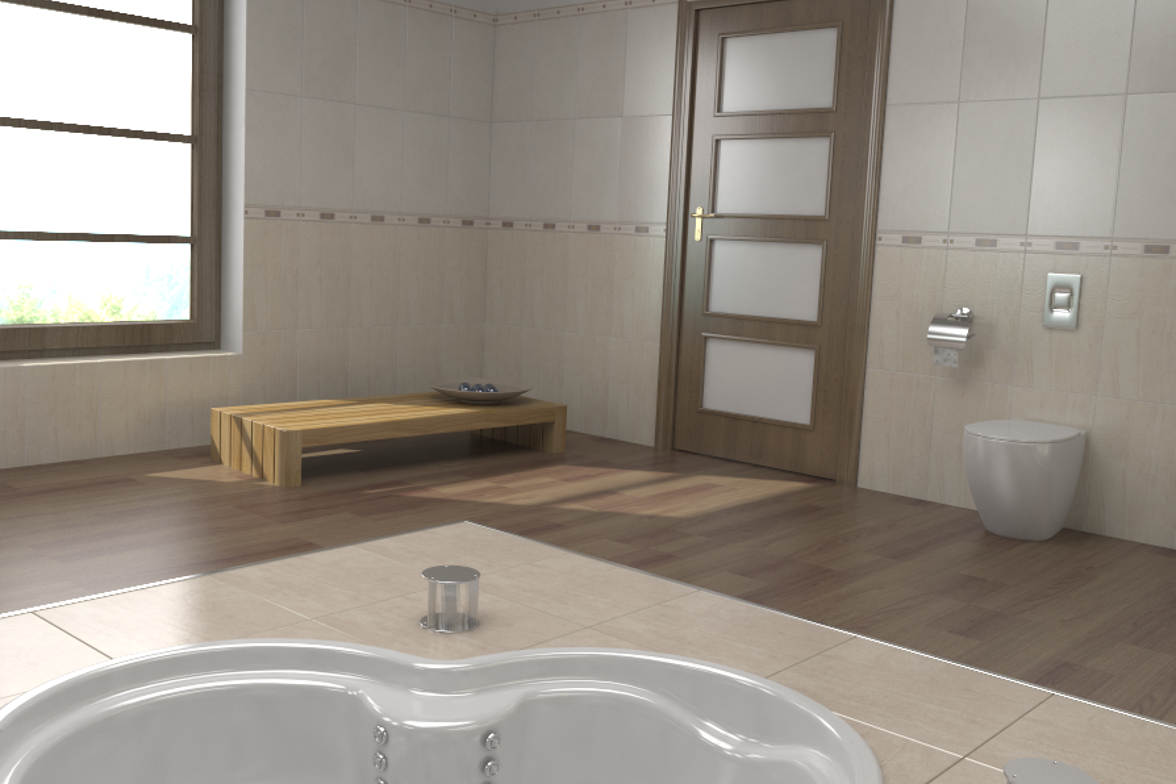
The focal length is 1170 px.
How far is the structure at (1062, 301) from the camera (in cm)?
427.4
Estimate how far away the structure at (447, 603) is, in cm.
298.4
